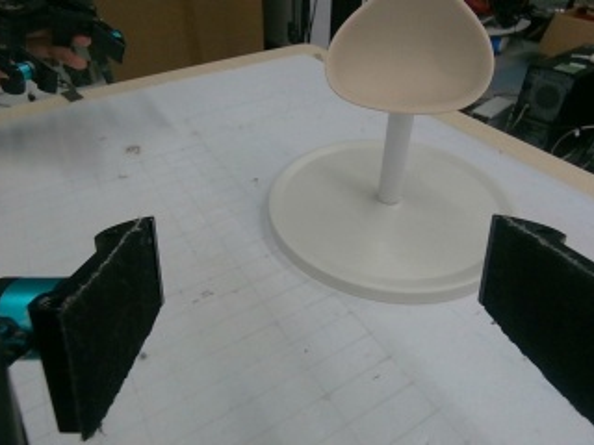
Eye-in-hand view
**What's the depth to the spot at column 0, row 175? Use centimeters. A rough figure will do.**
41 centimeters.

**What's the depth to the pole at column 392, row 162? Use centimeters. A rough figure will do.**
32 centimeters.

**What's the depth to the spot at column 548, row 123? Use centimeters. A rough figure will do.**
148 centimeters.

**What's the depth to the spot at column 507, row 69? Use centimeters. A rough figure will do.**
238 centimeters.

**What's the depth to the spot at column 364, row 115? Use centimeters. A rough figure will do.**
50 centimeters.

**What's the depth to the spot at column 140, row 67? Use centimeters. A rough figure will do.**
177 centimeters.

